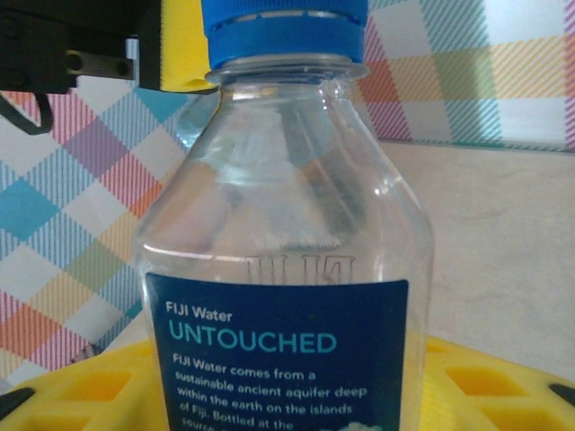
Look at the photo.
[request] Order the surface at [377, 33] and the surface at [78, 389] by distance to the camera: which is closest?
[reply] the surface at [78, 389]
[request] Order the surface at [542, 196] and the surface at [328, 35] by distance to the camera: which is closest?
[reply] the surface at [328, 35]
[request] Order the surface at [22, 274] and the surface at [151, 46] by distance to the camera: which is closest?
[reply] the surface at [151, 46]
[request] Looking at this photo, what's the depth of the surface at [60, 270]?
[reply] about 27.7 inches
[request] Measure the surface at [78, 389] to the surface at [22, 274], straight line.
[reply] about 29.8 inches
[request] Distance, the surface at [328, 35] to the surface at [151, 46]?
[reply] about 4.1 inches
[request] For the log: distance between the surface at [542, 196] and the surface at [377, 33]?
[reply] about 14.4 inches
